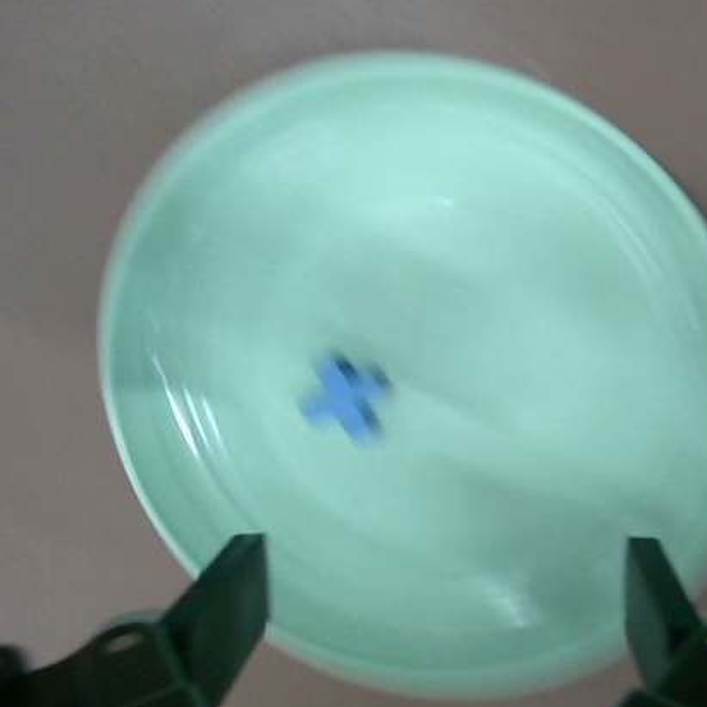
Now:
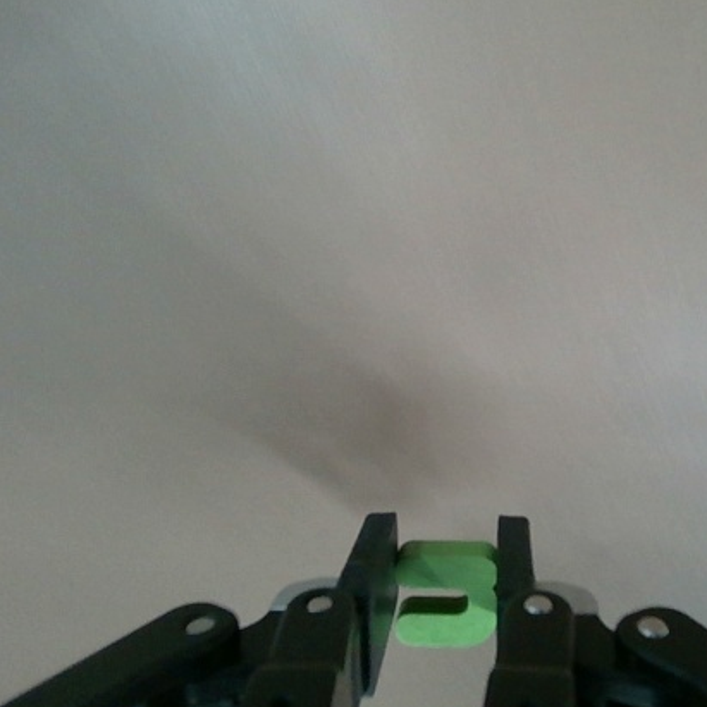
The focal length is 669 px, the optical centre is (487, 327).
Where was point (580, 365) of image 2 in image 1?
out of view
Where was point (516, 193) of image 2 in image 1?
out of view
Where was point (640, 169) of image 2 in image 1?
out of view
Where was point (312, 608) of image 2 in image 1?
on the gripper
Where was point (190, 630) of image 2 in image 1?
on the gripper
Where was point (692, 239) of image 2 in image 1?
out of view
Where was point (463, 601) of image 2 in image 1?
moved
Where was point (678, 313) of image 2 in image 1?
out of view
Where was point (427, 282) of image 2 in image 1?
out of view
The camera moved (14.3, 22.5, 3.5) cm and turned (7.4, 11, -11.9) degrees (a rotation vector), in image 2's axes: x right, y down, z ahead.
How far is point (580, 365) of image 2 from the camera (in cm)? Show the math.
Same point in image 1: out of view, so can't triangulate
Depth ~ 20.5 cm
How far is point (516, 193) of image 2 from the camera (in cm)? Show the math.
Same point in image 1: out of view, so can't triangulate
Depth ~ 19.9 cm
